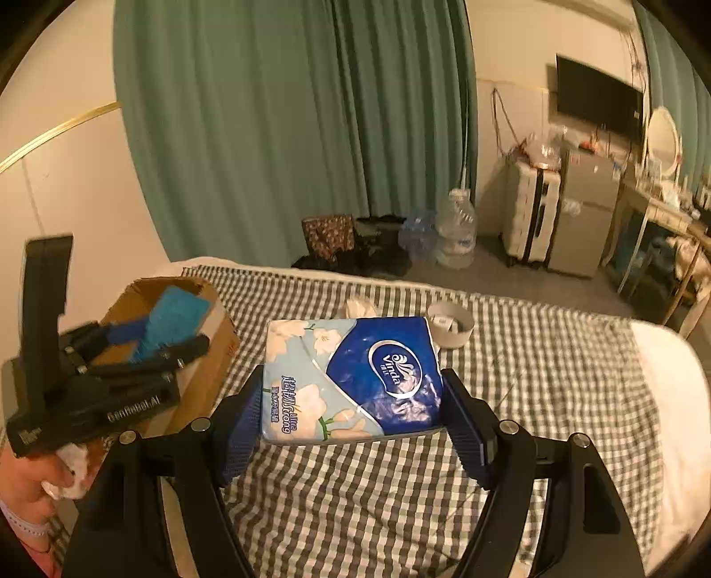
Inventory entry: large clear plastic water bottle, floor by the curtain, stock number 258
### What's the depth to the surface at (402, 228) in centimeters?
156 cm.

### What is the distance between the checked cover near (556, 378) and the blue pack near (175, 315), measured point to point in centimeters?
47 cm.

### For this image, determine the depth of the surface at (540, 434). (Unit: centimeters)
26 cm.

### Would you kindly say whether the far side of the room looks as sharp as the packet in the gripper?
No, it looks softer.

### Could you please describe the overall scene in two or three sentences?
A black gripper is holding a packet above a bed in what looks like a bedroom, with a second black device held by a hand at the left. An open cardboard box sits on the bed, and long curtains hang behind it. On the far side of the room are a suitcase, a fridge, a wall-mounted screen and a table with a mirror.

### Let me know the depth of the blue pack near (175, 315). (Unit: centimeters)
18 cm.

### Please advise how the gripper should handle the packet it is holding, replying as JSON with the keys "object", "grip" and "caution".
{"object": "soft plastic-wrapped Vinda packet", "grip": "hold gently from both ends with even pressure", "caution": "avoid squeezing hard, as the wrapper may crumple or tear"}

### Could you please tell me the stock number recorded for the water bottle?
258

